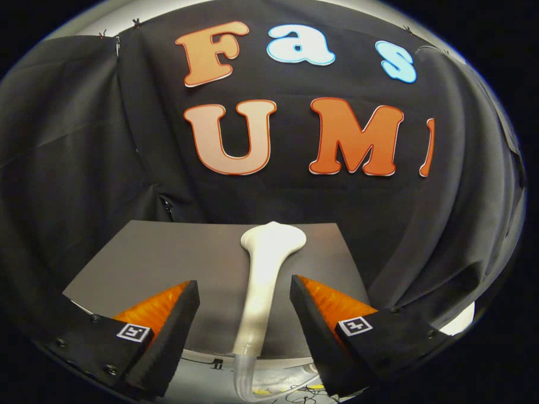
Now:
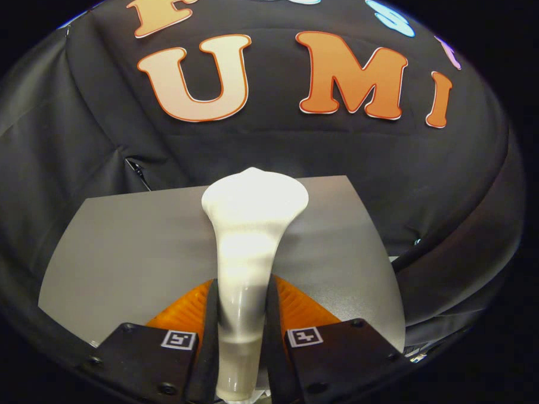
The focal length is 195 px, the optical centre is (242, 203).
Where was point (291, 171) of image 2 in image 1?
[298, 222]
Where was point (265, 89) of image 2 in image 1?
[283, 152]
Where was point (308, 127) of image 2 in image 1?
[315, 185]
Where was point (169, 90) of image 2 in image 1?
[207, 144]
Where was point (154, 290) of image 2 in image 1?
[196, 280]
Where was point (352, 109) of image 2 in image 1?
[351, 169]
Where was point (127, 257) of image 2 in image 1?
[175, 259]
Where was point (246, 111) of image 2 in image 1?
[266, 170]
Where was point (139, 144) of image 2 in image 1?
[172, 184]
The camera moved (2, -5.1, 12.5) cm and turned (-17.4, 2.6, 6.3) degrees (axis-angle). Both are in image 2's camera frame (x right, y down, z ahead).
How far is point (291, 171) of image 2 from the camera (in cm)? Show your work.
Match in image 1: (298, 222)
Lens distortion: too large to triangulate
Depth by eye ~ 68.7 cm
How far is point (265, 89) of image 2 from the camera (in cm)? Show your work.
Match in image 1: (283, 152)
Lens distortion: too large to triangulate
Depth by eye ~ 47.1 cm
